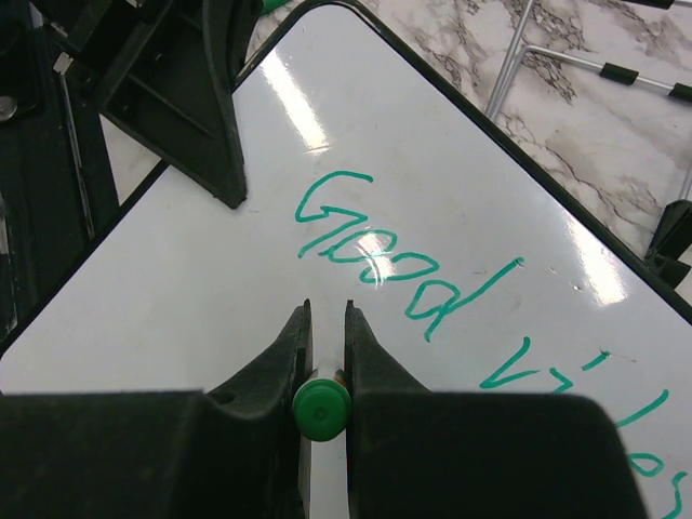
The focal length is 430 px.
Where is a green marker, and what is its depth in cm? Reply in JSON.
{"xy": [322, 399], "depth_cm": 7.6}
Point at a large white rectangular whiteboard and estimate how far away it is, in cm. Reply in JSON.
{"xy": [517, 300], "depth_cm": 19.1}
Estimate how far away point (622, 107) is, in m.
0.335
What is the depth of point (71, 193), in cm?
36.6
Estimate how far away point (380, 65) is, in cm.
20.3
